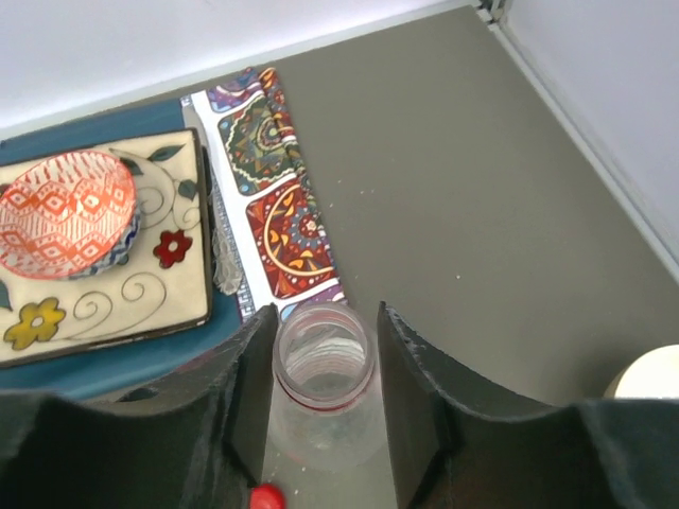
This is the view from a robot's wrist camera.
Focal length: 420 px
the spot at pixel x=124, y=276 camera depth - 36.7 centimeters
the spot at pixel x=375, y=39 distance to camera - 49.0 centimeters
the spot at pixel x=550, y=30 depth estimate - 47.0 centimeters
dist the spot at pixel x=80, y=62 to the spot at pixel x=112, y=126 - 7.8 centimeters
